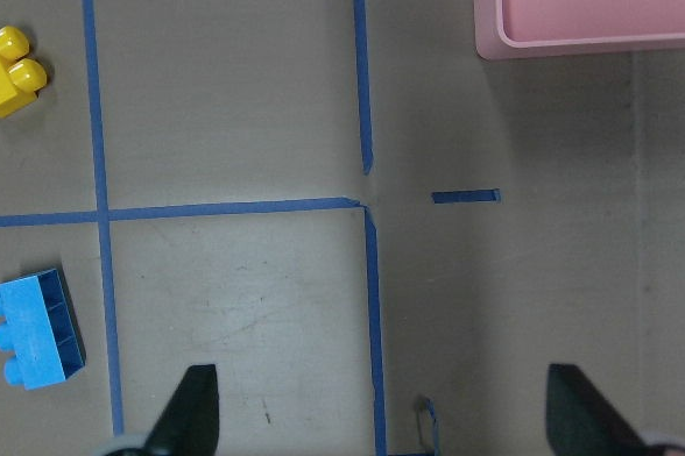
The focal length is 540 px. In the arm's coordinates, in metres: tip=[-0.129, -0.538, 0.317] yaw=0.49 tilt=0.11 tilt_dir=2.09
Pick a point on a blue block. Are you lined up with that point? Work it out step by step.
Blue block: at (36, 330)
Where the gripper would land: (363, 241)
Error right in the image ~ -0.281 m
Error up in the image ~ -0.069 m
Image right, in the arm's axes = (cos(yaw), sin(yaw)) = (cos(0.49), sin(0.49)) = (0.882, 0.471)
Image up, in the arm's axes = (-sin(yaw), cos(yaw)) = (-0.471, 0.882)
Move = error right * image right + error up * image up = -0.281 * (0.882, 0.471) + (-0.069) * (-0.471, 0.882) = (-0.215, -0.193) m
Target = tip + move = (-0.129, -0.538) + (-0.215, -0.193) = (-0.344, -0.731) m
Distance to move = sqrt((-0.215)**2 + (-0.193)**2) = 0.289 m
Lined up (within 0.02 m)? 0.289 >= 0.02, so no
